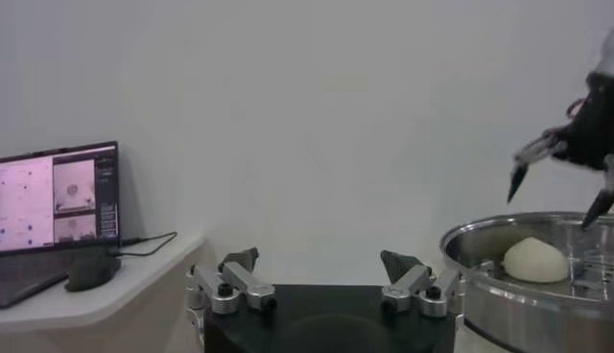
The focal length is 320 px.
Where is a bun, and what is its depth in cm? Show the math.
Location: (534, 260)
Opposite edges: (531, 281), (544, 241)
Apparent size = √((544 − 531)² + (281 − 241)²) = 42 px
Real size ≈ 6.5 cm
Depth = focal length × real size ÷ apparent size = 320 × 6.5 ÷ 42 = 49.5 cm
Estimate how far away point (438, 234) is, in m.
0.698
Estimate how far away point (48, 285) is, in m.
0.533
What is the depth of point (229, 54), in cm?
71.1
